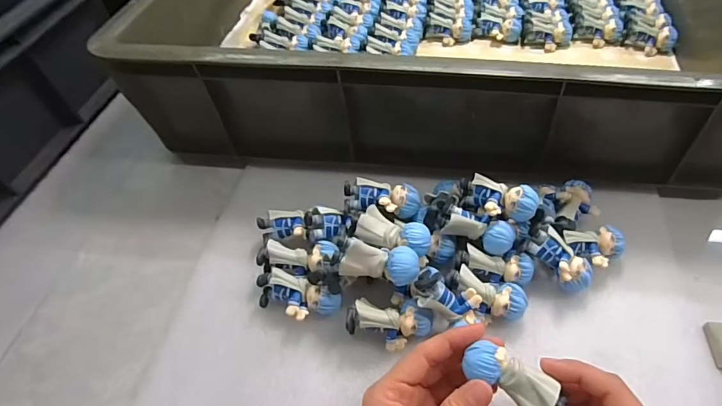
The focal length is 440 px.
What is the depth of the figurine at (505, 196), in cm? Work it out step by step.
Opposite edges: (462, 187), (540, 205)
Physical size ~ 6.4 cm
Apparent size = sqrt((540 - 462)**2 + (205 - 187)**2) = 80 px
Depth = focal length * physical size / apparent size = 440 * 6.4 / 80 = 35.2 cm
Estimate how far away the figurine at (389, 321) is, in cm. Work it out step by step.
Opposite edges: (345, 324), (433, 327)
Physical size ~ 6.5 cm
Apparent size = sqrt((433 - 345)**2 + (327 - 324)**2) = 88 px
Depth = focal length * physical size / apparent size = 440 * 6.5 / 88 = 32.5 cm
